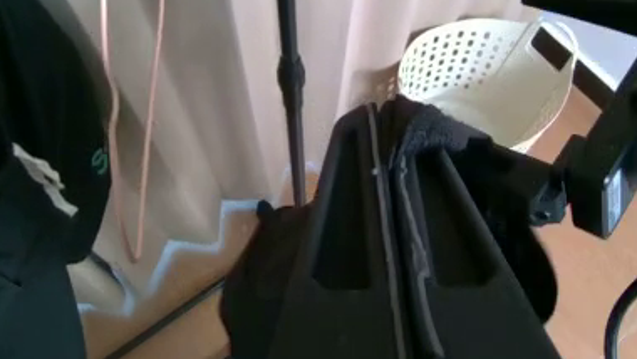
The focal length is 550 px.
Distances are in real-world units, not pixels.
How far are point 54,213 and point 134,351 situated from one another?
33.35 inches

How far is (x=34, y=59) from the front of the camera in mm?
605

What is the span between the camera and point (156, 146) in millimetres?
965

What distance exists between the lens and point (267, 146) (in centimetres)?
124.7

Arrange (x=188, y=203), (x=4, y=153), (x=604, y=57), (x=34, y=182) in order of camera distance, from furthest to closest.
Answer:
(x=604, y=57) > (x=188, y=203) > (x=34, y=182) > (x=4, y=153)

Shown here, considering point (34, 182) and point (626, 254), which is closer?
point (34, 182)

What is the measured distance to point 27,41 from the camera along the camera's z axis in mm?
590

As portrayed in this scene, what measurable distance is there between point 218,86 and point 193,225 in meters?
0.440

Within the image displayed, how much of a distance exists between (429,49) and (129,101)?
80.8cm

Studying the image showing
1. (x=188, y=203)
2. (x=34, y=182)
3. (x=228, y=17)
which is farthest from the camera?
(x=188, y=203)

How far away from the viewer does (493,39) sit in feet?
4.528

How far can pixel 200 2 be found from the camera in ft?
2.590

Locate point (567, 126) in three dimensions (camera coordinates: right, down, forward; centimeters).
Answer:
(73.9, -15.7, 157.1)

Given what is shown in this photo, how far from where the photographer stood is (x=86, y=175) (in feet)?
2.398

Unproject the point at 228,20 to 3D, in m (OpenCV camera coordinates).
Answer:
(-0.132, -0.238, 0.813)

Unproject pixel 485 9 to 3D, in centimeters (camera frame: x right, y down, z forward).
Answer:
(43.4, -44.0, 136.9)

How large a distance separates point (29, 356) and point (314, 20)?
684 millimetres

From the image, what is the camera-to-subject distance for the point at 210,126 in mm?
1115

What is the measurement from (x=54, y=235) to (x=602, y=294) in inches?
49.51

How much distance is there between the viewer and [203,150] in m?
1.206

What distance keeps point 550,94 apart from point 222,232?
90.9 centimetres

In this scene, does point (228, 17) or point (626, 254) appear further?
point (626, 254)

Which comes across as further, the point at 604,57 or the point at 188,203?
the point at 604,57
